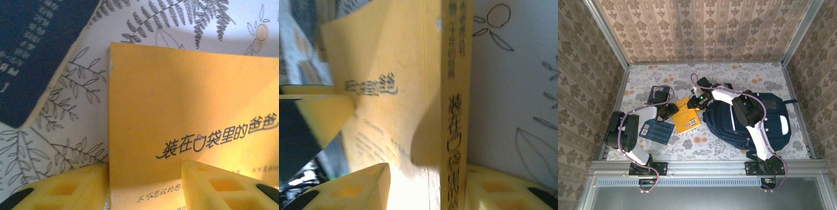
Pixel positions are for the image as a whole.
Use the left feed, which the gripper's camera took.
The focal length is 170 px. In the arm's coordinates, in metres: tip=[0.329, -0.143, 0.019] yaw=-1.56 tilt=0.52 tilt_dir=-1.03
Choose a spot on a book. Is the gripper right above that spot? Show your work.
Book: at (183, 100)
Where the gripper would land: (144, 167)
Offset right in the image ≈ 0.018 m
Offset up in the image ≈ 0.037 m
Image right, in the arm's axes = (cos(yaw), sin(yaw)) = (cos(-1.56), sin(-1.56)) = (0.011, -1.000)
Image up, in the arm's axes = (-sin(yaw), cos(yaw)) = (1.000, 0.011)
Move = offset right * image right + offset up * image up = 0.018 * (0.011, -1.000) + 0.037 * (1.000, 0.011) = (0.037, -0.018) m
Goal = tip + move = (0.329, -0.143) + (0.037, -0.018) = (0.366, -0.161) m
Length of the move = sqrt(0.037^2 + (-0.018)^2) = 0.041 m
Lined up (within 0.02 m)? 0.041 >= 0.02, so no
